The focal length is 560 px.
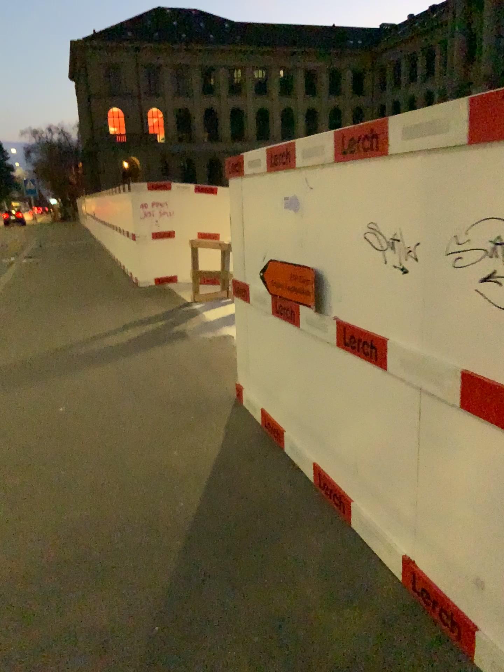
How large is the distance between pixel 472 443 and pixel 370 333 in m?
0.79

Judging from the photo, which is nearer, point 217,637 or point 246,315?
point 217,637

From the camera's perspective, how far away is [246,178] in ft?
13.6

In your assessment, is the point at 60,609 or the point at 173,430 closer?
the point at 60,609

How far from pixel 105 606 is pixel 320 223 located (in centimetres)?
220

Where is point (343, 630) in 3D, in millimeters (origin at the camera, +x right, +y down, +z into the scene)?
(394, 1277, 2371)

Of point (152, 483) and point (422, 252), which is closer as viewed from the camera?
point (422, 252)

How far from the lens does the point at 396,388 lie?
2535mm

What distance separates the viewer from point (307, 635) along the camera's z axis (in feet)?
7.72

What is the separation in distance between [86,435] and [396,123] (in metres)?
3.39

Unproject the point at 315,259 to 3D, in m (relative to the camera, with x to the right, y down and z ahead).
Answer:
(0.37, -0.40, 3.23)

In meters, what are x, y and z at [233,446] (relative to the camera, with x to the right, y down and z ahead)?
(-0.13, 0.87, 4.16)

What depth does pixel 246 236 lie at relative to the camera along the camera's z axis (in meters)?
4.30

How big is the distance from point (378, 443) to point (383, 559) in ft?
1.86

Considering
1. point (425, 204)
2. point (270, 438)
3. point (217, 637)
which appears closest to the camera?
point (425, 204)

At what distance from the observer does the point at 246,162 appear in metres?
4.14

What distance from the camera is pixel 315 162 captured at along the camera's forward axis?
10.0ft

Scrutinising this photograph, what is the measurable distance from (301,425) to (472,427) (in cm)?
172

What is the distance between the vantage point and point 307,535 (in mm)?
3031

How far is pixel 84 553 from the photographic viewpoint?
2.99 m

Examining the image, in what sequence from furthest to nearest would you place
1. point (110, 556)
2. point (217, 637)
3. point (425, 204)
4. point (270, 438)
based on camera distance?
1. point (270, 438)
2. point (110, 556)
3. point (217, 637)
4. point (425, 204)

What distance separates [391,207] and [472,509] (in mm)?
1256

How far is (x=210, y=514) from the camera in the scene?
3277mm
